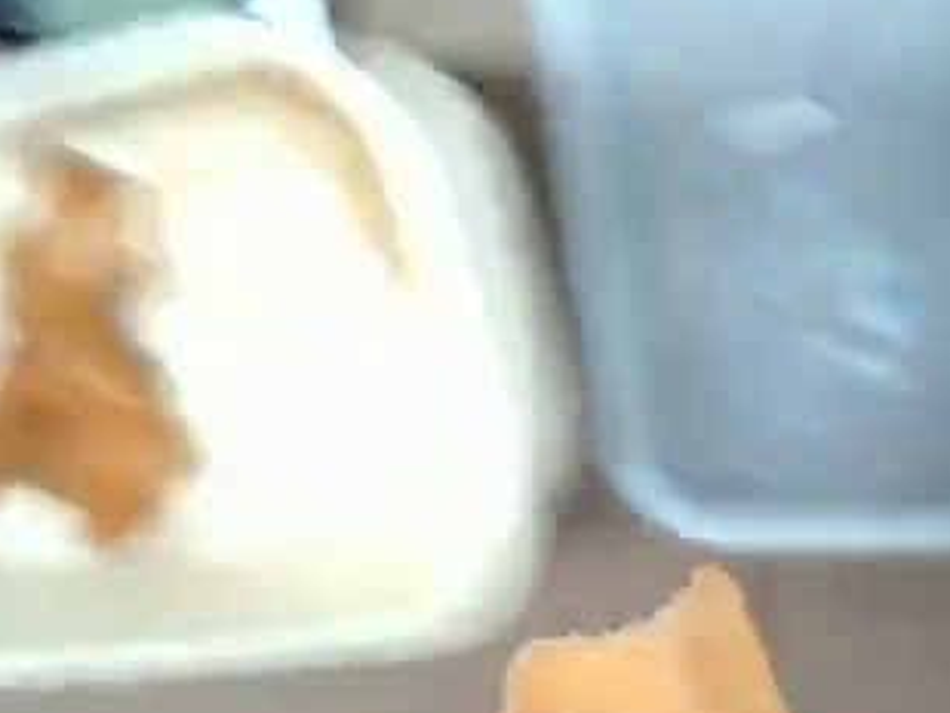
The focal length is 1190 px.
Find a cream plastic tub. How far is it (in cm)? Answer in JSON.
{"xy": [388, 422], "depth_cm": 28.1}
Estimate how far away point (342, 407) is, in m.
0.282
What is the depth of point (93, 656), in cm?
26.0
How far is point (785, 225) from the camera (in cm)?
27.6
